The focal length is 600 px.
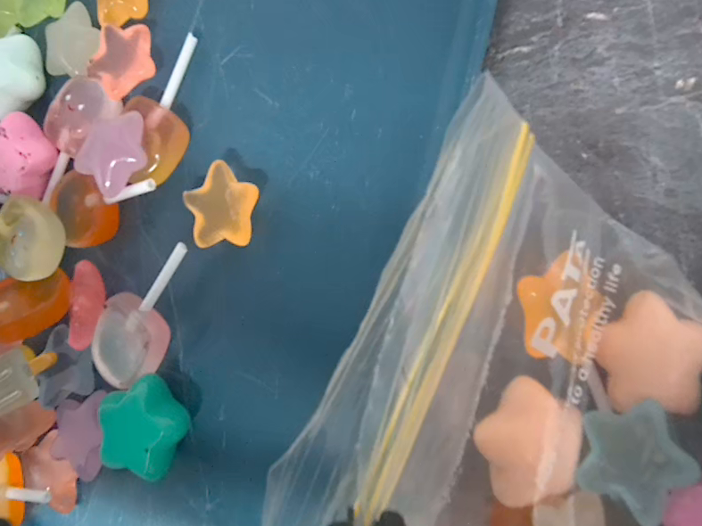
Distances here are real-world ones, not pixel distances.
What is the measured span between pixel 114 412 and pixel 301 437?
49 mm

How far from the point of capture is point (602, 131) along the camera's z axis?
0.134 m

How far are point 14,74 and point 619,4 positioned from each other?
0.168 m

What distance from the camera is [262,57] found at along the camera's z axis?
0.473 ft

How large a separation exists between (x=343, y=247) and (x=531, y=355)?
4.7cm

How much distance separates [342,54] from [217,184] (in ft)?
0.141

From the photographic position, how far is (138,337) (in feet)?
0.511

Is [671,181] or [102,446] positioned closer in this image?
[671,181]

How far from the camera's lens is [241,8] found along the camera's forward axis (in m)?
0.145

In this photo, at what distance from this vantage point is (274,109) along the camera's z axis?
0.472 feet

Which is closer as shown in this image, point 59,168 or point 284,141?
point 284,141

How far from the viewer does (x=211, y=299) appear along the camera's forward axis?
0.151 m

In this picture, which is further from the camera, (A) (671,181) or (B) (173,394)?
(B) (173,394)

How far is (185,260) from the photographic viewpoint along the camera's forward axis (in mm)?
155

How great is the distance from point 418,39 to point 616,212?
2.28 inches

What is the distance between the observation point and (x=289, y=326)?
0.478ft

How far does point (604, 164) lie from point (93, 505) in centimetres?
14.7

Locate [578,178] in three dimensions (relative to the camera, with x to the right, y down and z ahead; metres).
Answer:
(0.051, -0.018, 0.134)

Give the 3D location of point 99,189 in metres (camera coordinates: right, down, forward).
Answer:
(-0.067, -0.019, 0.160)

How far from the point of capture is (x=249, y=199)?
148 mm

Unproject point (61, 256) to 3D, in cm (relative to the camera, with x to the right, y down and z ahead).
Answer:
(-8.0, -0.2, 16.6)
